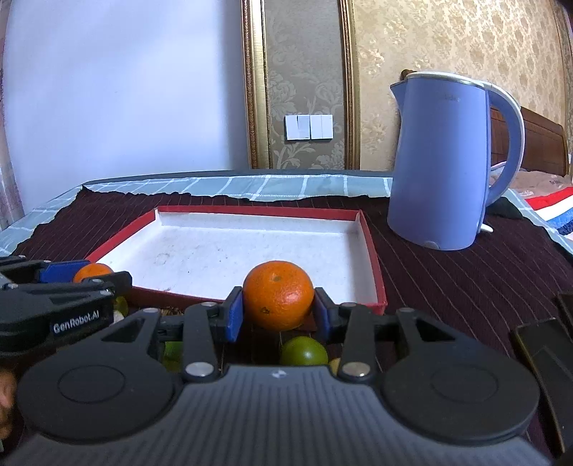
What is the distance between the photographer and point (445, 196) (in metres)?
0.292

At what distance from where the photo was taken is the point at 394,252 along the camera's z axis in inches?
12.53

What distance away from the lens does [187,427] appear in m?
0.037

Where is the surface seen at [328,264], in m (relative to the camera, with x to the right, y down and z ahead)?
(0.059, 0.042, 0.301)

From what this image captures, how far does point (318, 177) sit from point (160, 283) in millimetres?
424

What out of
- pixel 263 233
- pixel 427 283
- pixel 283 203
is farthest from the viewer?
pixel 283 203

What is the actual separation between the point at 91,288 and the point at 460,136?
1.275 ft

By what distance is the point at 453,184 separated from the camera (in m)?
0.282

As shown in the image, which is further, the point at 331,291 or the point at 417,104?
the point at 417,104

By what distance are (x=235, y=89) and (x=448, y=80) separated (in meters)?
0.832

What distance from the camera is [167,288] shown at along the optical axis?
27.1 centimetres

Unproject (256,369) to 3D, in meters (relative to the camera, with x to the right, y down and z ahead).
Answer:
(-0.005, 0.034, 0.058)

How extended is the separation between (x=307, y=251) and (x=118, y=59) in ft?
3.579

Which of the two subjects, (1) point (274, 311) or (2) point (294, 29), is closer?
(1) point (274, 311)

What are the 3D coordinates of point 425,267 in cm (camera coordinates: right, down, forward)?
(17.6, 4.8, 28.1)

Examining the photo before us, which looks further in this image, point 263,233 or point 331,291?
point 263,233

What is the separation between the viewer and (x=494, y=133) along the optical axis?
3.126ft

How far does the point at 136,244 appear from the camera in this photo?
13.88 inches

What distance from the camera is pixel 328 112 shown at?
2.948ft

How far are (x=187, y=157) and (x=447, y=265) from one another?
96.8 centimetres

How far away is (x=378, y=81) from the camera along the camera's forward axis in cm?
91.2

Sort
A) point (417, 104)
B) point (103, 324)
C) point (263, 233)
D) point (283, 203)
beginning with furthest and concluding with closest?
point (283, 203) > point (263, 233) > point (417, 104) > point (103, 324)

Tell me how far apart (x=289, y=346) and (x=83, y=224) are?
19.91 inches
